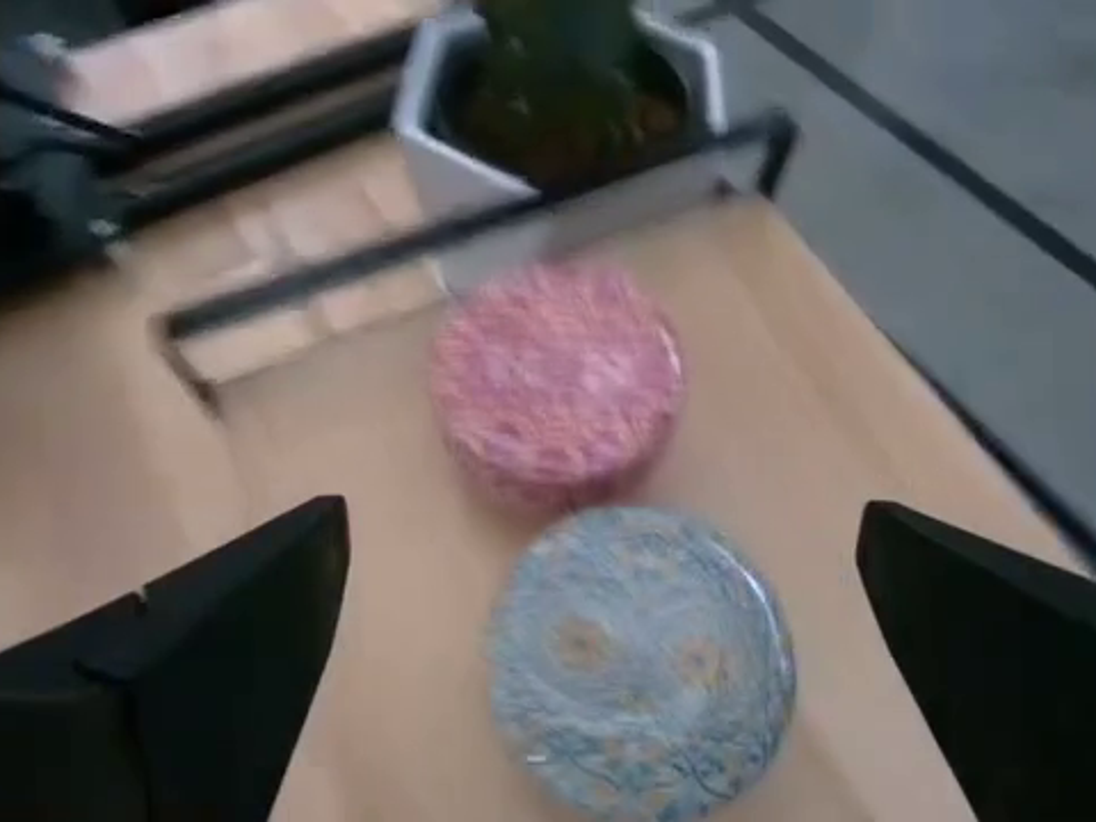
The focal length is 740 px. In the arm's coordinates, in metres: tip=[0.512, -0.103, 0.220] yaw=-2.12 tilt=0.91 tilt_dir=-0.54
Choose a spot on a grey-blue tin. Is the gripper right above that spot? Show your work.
Grey-blue tin: at (642, 651)
Spot straight below the gripper: (599, 613)
Offset right in the picture ≈ 0.008 m
Offset up in the picture ≈ -0.008 m
Picture right, in the arm's axes = (cos(yaw), sin(yaw)) = (cos(-2.12), sin(-2.12)) = (-0.522, -0.853)
Picture up, in the arm's axes = (-sin(yaw), cos(yaw)) = (0.853, -0.522)
Move = offset right × picture right + offset up × picture up = 0.008 × (-0.522, -0.853) + (-0.008) × (0.853, -0.522) = (-0.011, -0.003) m
Target = tip + move = (0.512, -0.103) + (-0.011, -0.003) = (0.501, -0.106) m
Length of the move = √((-0.011)² + (-0.003)²) = 0.011 m
Lined up (within 0.02 m)? 0.011 < 0.02, so yes
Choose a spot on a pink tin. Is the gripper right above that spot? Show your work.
Pink tin: at (558, 375)
Spot straight below the gripper: (599, 613)
Offset right in the picture ≈ -0.007 m
Offset up in the picture ≈ 0.056 m
Picture right, in the arm's axes = (cos(yaw), sin(yaw)) = (cos(-2.12), sin(-2.12)) = (-0.522, -0.853)
Picture up, in the arm's axes = (-sin(yaw), cos(yaw)) = (0.853, -0.522)
Move = offset right × picture right + offset up × picture up = -0.007 × (-0.522, -0.853) + 0.056 × (0.853, -0.522) = (0.051, -0.023) m
Target = tip + move = (0.512, -0.103) + (0.051, -0.023) = (0.563, -0.126) m
Length of the move = √(0.051² + (-0.023)²) = 0.056 m
Lined up (within 0.02 m)? 0.056 ≥ 0.02, so no
